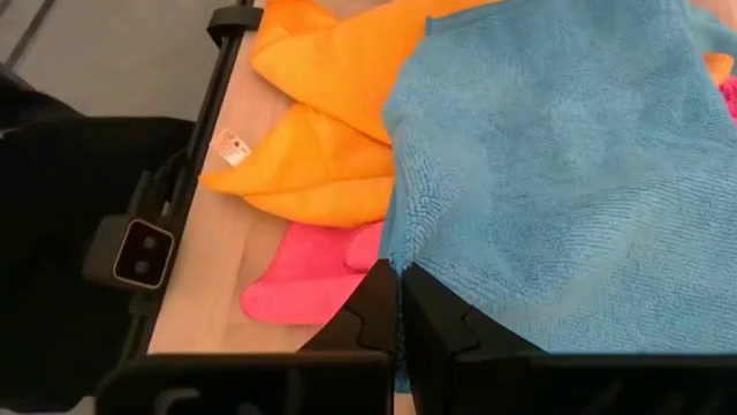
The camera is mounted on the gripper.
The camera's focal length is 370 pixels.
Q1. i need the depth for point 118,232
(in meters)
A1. It's roughly 0.25m from the lens.

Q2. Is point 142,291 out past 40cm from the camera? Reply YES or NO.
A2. NO

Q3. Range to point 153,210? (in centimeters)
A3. The depth is 28cm.

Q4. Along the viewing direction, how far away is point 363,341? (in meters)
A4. Roughly 0.06m from the viewpoint.

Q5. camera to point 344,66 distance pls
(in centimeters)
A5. About 32cm from the camera.

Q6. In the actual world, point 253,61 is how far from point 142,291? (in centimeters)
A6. Somewhere around 22cm.

